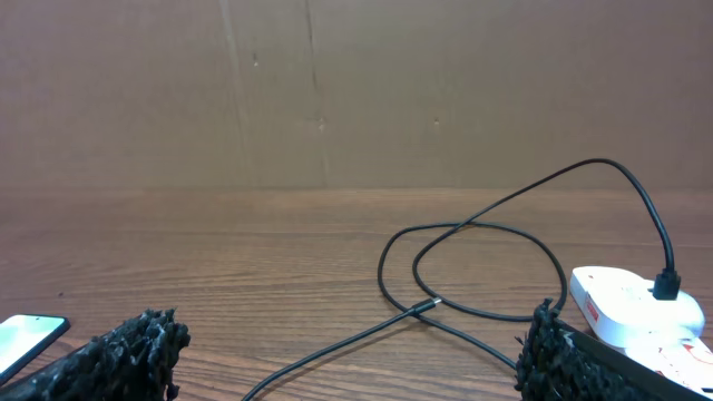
Is the phone @ (30, 332) positioned on the right or on the left of the connector @ (666, 284), as seen in the image? Answer: Left.
The gripper should steer clear of the phone @ (30, 332). Does that mean moving down or up in the image? Answer: Up.
